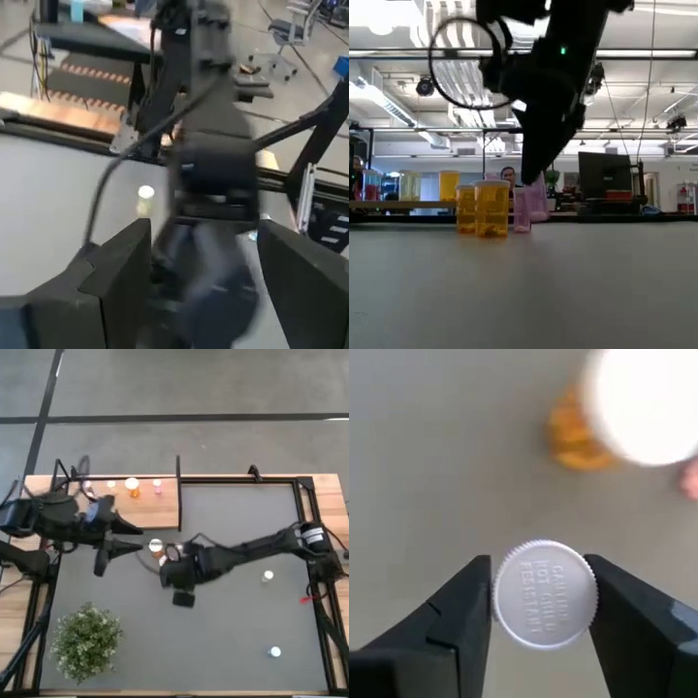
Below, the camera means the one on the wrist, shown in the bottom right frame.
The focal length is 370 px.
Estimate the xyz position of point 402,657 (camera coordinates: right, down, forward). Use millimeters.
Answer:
(-13, 14, 39)

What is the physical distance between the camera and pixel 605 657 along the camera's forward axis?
3.61 inches

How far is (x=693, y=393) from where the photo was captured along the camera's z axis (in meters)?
0.126

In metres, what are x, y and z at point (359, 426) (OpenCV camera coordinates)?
(-0.072, -0.043, 0.159)

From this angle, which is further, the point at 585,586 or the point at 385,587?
the point at 385,587

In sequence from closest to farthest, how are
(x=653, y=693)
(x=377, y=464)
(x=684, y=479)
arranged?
(x=653, y=693) < (x=377, y=464) < (x=684, y=479)

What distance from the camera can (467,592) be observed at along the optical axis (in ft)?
0.265

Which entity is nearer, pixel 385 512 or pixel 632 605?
pixel 632 605

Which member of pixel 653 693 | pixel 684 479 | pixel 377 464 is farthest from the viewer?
pixel 684 479

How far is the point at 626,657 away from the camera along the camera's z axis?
8.0cm

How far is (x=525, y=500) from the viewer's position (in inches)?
6.95

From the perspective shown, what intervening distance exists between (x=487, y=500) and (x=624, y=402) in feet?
0.255

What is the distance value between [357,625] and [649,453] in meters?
0.139

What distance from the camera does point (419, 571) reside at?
166 mm

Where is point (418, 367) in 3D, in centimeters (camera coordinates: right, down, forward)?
(-4.8, -7.1, 16.3)

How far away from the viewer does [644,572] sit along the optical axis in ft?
0.631

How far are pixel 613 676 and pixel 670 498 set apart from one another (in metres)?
0.131

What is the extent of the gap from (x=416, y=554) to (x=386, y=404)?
6.8cm

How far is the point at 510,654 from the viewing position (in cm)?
17.6

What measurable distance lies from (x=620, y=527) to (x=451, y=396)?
0.104 m

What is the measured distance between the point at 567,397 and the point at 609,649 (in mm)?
128

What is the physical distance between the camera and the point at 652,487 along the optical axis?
0.629ft

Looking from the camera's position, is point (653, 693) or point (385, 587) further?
point (385, 587)
